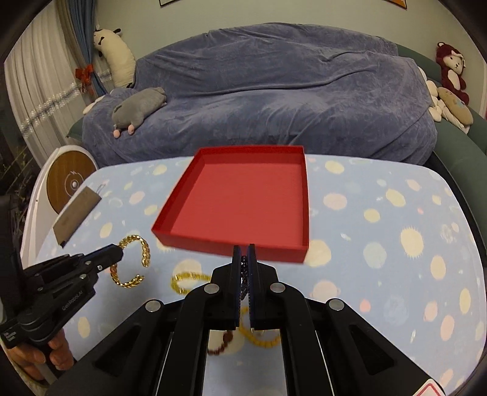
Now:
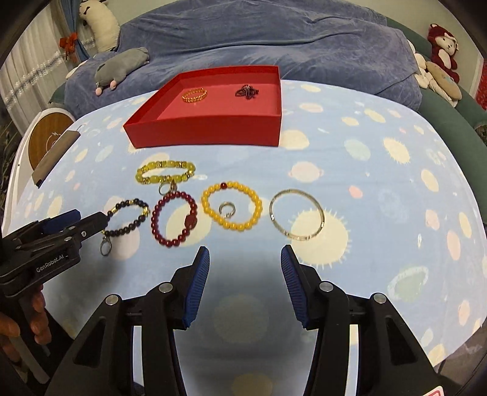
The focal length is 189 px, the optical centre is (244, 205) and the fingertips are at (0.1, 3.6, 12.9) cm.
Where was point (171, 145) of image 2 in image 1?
[201, 252]
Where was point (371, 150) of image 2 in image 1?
[387, 251]
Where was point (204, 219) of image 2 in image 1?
[238, 336]
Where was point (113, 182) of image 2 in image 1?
[149, 283]
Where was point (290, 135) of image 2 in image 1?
[314, 247]
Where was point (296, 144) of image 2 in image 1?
[319, 259]
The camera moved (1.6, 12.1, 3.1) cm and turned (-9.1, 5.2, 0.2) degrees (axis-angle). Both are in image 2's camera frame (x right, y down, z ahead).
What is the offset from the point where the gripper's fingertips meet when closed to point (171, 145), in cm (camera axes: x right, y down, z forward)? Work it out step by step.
In image 1: (201, 252)
Lens distortion: too large to triangulate
Depth ≈ 26.6 cm
Right of the camera ≈ -11.2 cm
Down from the camera ≈ -9.1 cm
Offset = (right, down, depth) - fingertips = (-11.2, -9.1, 26.6) - (0.1, 3.6, 12.9) = (-11.3, -12.7, 13.7) cm
Between the fingers? no
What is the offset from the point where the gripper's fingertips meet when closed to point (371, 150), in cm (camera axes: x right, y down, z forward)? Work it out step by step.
In image 1: (387, 251)
Lens distortion: too large to triangulate
Depth ≈ 23.7 cm
Right of the camera ≈ 19.8 cm
Down from the camera ≈ -8.5 cm
Offset = (right, down, depth) - fingertips = (19.8, -8.5, 23.7) - (0.1, 3.6, 12.9) = (19.7, -12.1, 10.8) cm
Between the fingers? no
